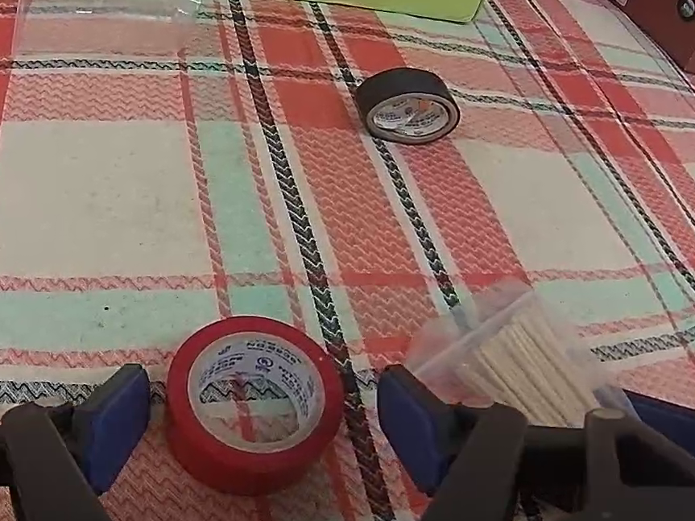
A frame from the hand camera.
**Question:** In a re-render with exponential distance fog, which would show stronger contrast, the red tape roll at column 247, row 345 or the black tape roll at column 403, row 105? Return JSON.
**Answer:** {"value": "the red tape roll"}

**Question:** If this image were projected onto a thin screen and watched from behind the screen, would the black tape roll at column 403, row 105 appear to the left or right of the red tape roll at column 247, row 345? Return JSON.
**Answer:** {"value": "left"}

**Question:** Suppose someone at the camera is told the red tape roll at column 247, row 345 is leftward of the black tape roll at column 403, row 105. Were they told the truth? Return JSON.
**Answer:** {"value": "yes"}

